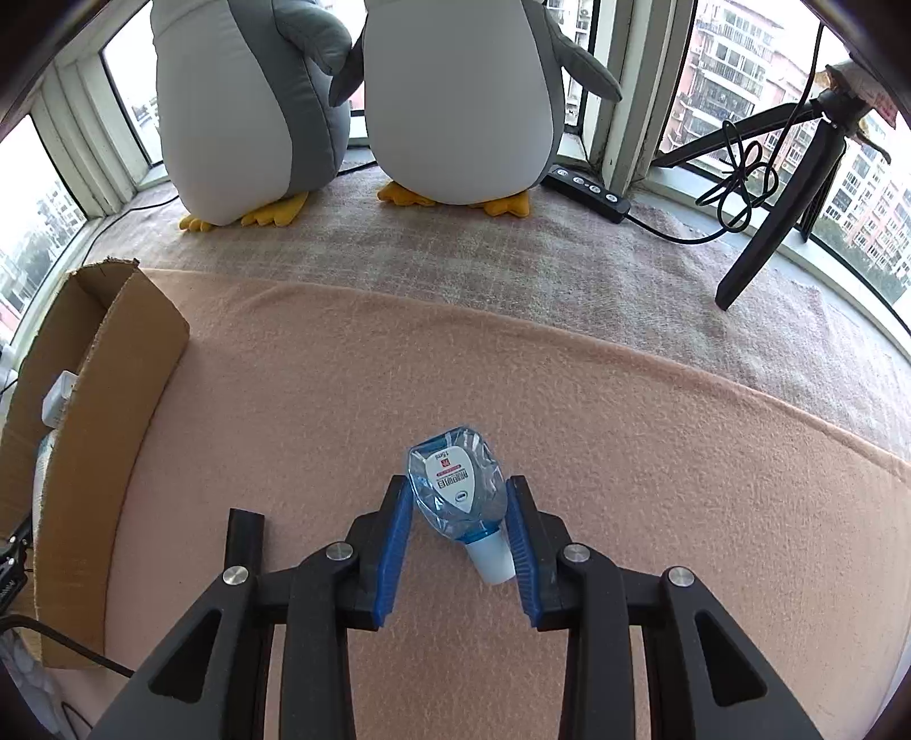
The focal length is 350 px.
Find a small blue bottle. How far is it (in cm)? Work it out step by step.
Pixel: (454, 471)
Edges: (431, 526), (506, 493)
Size in the image = √((506 - 431)² + (526 - 493)²) = 82 px
Real size ≈ 2.7 cm
Depth = focal length · real size / size in the image = 350 · 2.7 / 82 = 11.5 cm
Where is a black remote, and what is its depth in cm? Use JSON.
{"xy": [561, 178], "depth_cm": 21.3}
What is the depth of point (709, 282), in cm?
18.4
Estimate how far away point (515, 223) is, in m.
0.205
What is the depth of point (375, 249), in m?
0.197
